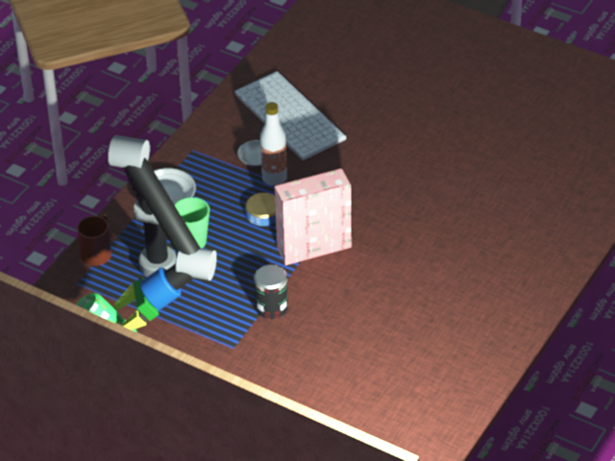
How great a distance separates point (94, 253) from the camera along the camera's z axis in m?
5.146

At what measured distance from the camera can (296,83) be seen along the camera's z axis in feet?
18.442

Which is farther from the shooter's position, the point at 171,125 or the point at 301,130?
the point at 171,125

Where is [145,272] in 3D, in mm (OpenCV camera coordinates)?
(-375, 97, 5134)

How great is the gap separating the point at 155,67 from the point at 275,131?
145.1 cm

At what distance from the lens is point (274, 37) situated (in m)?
5.748

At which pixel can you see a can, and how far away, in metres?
[271,292], 4.977 metres

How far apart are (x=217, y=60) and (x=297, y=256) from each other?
162.5cm

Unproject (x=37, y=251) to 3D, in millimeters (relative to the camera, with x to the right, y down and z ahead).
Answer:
(-743, 57, 6107)

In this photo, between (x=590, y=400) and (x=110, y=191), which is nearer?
(x=590, y=400)

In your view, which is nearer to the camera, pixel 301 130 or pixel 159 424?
pixel 159 424

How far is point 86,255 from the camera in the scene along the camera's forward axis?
5161 mm

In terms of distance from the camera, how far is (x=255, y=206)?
5257mm

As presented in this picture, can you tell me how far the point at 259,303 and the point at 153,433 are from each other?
397 mm

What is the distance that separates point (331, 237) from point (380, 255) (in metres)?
0.126

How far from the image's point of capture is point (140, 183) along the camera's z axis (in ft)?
15.572

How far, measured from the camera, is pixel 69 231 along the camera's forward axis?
6.158 m

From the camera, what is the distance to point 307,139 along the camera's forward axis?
544.6cm

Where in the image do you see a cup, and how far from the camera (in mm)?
[195,217], 5216 mm
